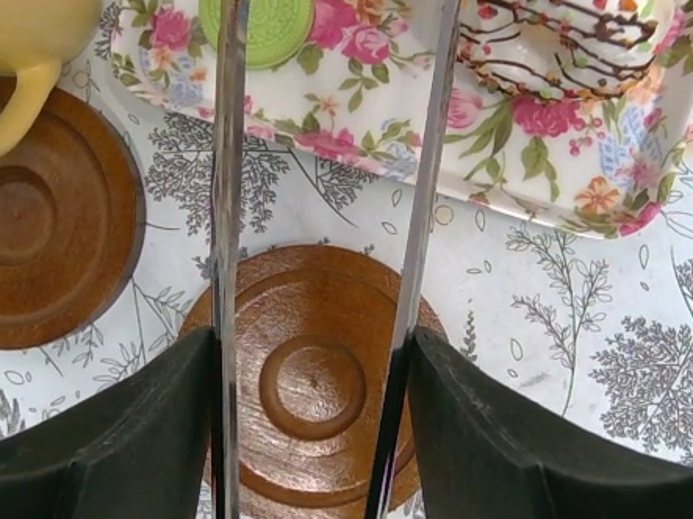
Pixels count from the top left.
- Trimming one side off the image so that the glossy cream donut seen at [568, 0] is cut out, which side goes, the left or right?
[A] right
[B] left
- A
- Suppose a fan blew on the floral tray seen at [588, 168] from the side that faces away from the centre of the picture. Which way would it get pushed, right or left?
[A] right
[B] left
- B
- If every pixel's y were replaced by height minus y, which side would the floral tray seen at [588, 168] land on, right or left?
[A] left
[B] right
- B
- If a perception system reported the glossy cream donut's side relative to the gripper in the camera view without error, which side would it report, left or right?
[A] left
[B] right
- B
